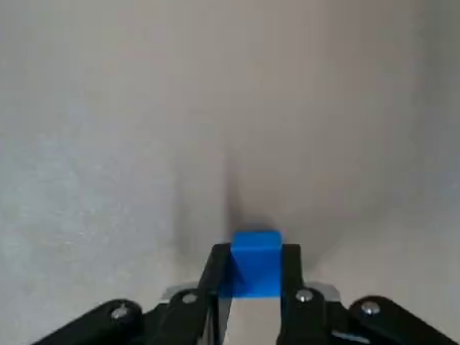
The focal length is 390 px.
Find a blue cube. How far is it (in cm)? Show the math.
Position in the image: (256, 255)
Opposite edges: (256, 231), (256, 297)
Apparent span = 297 − 231 = 66 px
Actual span ≈ 2.4 cm
Distance from the camera = focal length × actual span ÷ apparent span = 390 × 2.4 ÷ 66 = 14.2 cm
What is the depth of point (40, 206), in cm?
16.5
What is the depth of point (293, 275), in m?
0.12
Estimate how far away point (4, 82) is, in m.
0.16
